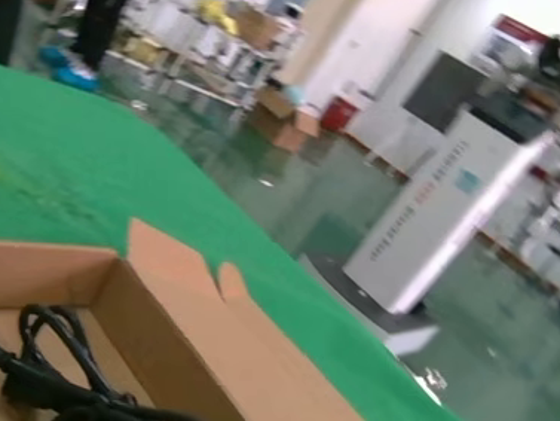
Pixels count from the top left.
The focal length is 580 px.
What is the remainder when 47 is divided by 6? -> The remainder is 5.
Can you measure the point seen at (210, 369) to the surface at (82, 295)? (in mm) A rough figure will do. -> I'd say 118 millimetres.
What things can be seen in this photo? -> There is a cardboard box holding a black cable, a green surface, a tall white stand with writing on it, another cardboard box on the floor, a red object by the wall and cluttered shelves or tables in the background.
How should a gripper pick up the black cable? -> Grip the bundled cable gently around its loops and lift it slowly straight up so it doesn't snag on the box.
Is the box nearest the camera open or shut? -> It is open, with its flaps up and the inside showing.
